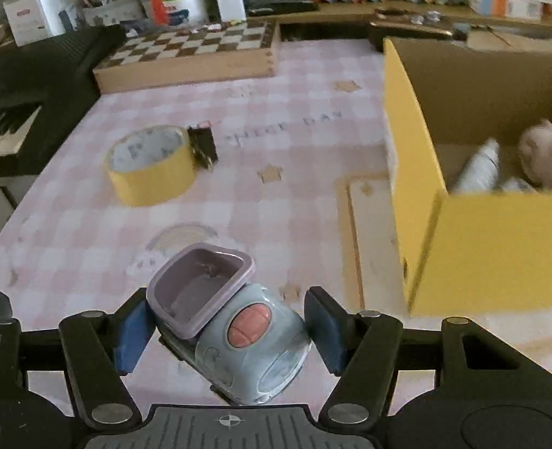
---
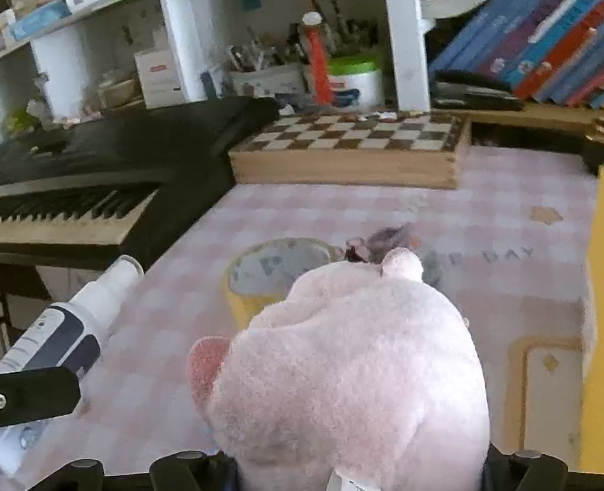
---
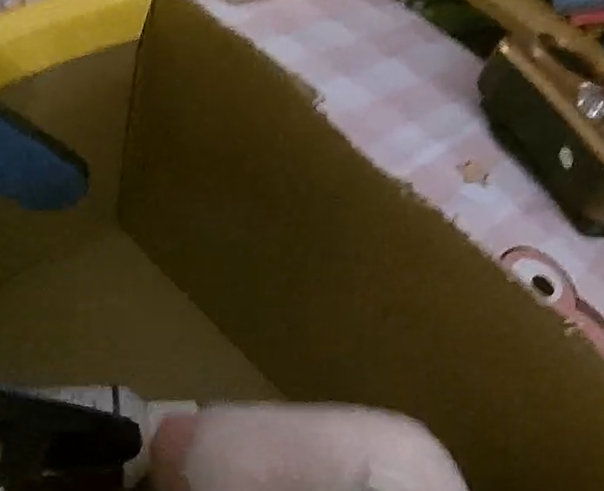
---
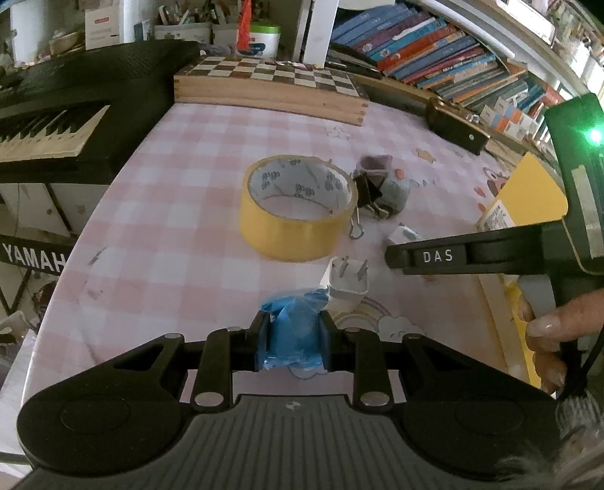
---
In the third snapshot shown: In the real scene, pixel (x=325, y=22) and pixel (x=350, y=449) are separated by 0.398 meters, point to point.
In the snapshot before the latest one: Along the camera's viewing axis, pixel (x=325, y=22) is 0.442 meters out.
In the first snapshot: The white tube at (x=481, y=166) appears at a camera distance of 0.328 meters.
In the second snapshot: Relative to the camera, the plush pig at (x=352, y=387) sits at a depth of 0.087 meters.
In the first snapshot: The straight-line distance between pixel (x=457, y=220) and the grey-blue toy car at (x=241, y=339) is 0.137 meters.
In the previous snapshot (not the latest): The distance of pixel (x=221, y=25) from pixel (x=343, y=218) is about 0.065 meters.
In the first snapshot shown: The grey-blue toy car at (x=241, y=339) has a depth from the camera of 0.114 meters.
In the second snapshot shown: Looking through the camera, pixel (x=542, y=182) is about 0.512 meters away.
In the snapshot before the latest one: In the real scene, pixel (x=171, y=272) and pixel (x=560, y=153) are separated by 0.238 meters, point to point.
